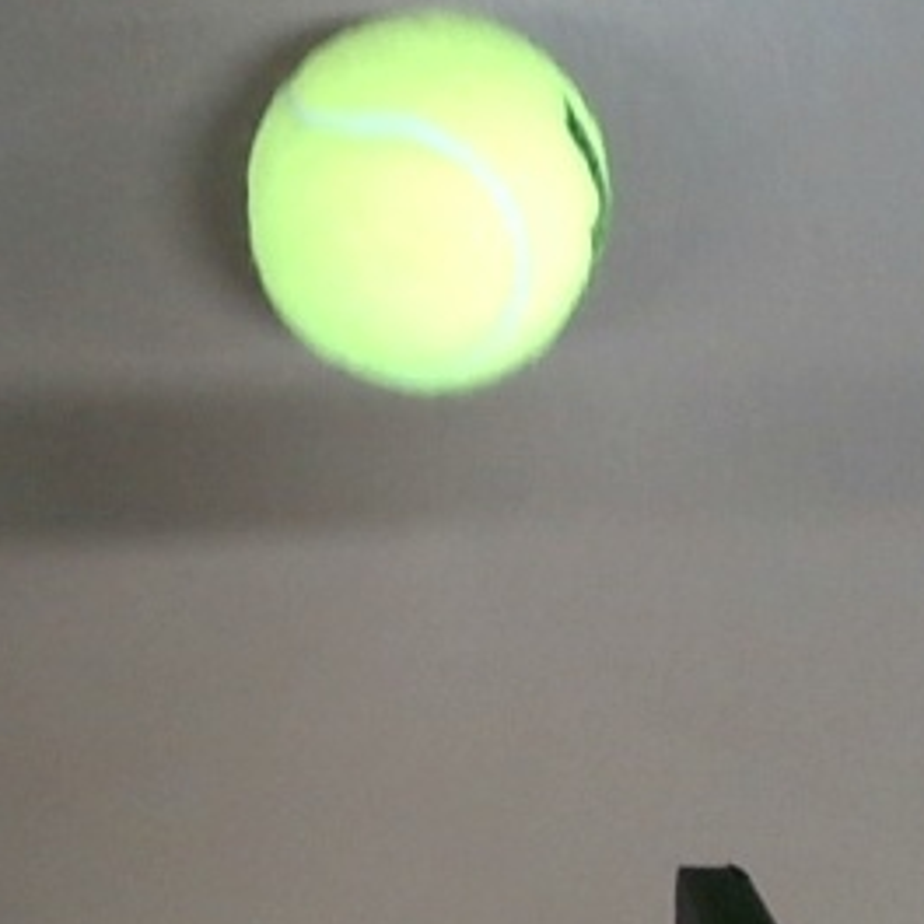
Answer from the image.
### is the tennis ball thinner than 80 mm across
yes

